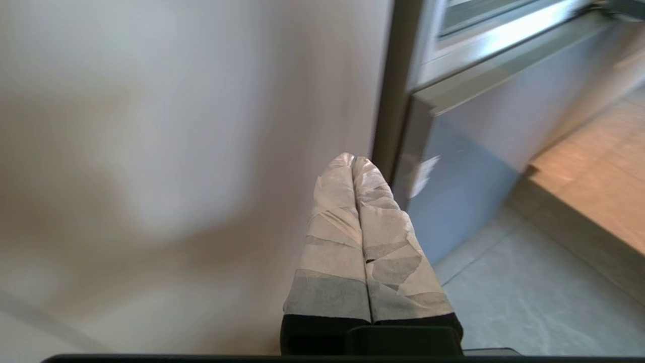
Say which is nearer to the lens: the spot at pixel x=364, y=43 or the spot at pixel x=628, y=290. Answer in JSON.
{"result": "spot at pixel x=364, y=43"}

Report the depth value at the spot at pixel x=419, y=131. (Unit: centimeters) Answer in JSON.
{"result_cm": 50.6}

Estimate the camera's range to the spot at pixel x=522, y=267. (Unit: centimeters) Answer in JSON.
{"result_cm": 113.7}

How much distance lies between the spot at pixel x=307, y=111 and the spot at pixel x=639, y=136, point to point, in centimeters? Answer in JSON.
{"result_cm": 187.3}

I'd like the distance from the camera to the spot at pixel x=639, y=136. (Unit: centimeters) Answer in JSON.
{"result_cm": 153.0}

